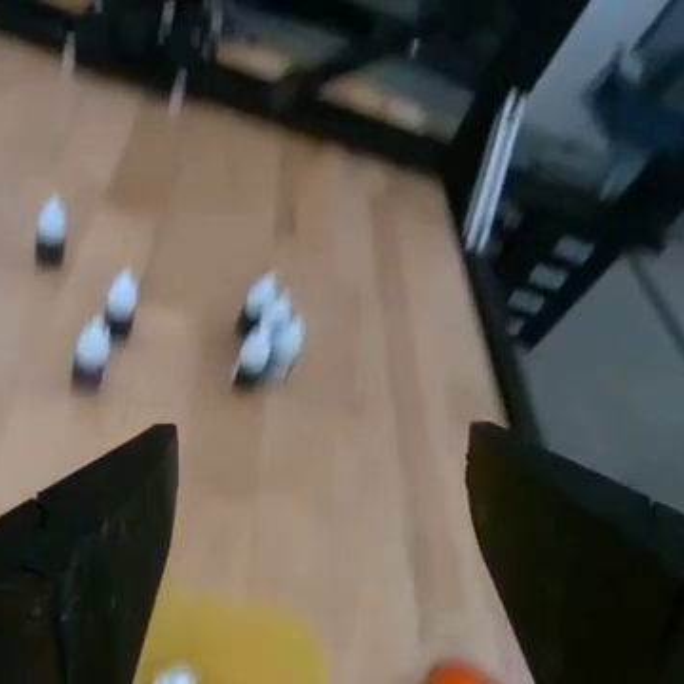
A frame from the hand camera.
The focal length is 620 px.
The lateral shift required before the jaws line up with the white-capped bottle seen at column 54, row 217 is 14.7 cm left.
The gripper's remaining advance to be level with the white-capped bottle seen at column 54, row 217 is 29.8 cm.
